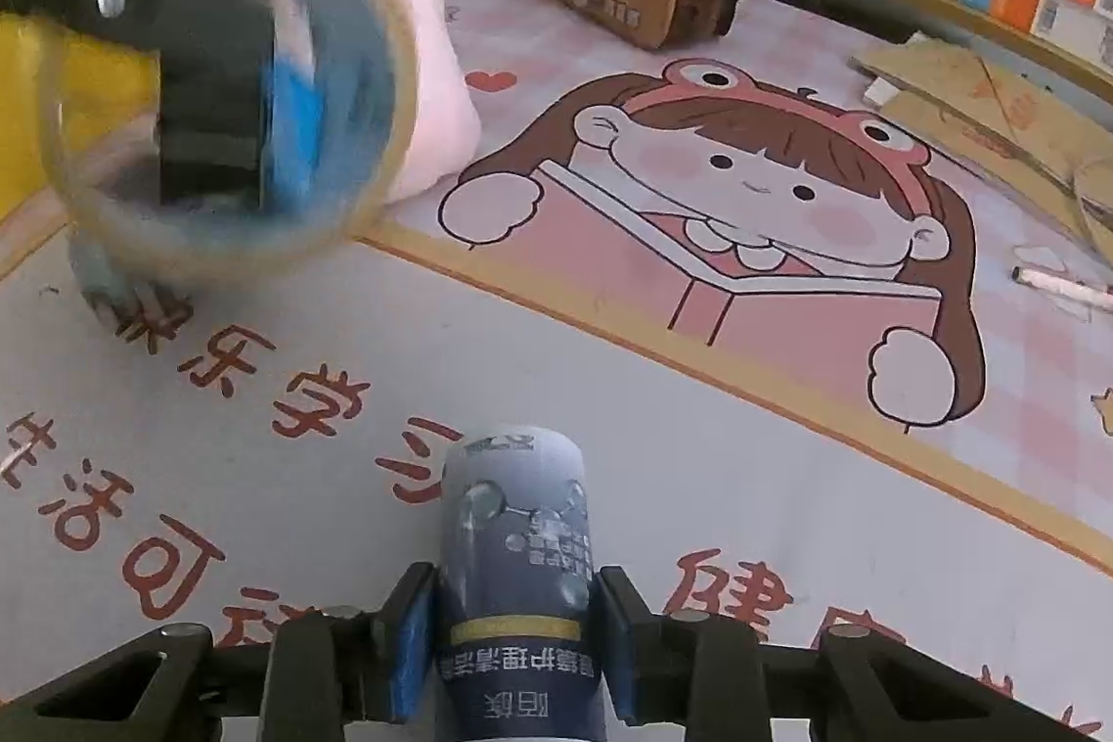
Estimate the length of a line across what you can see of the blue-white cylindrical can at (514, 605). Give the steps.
Physical size ≈ 2.6 cm
Endpoints: (436, 605), (590, 605)
Size in pixels = 590 − 436 = 154 px
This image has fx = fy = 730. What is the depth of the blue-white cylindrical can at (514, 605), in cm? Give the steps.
Depth = focal length × physical size ÷ size in pixels = 730 × 2.6 ÷ 154 = 12.3 cm
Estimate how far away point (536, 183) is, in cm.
26.8
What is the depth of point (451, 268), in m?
0.24
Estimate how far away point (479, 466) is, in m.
0.13
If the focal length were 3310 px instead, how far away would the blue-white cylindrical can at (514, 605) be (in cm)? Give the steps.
Depth = focal length × physical size ÷ size in pixels = 3310 × 2.6 ÷ 154 = 55.9 cm
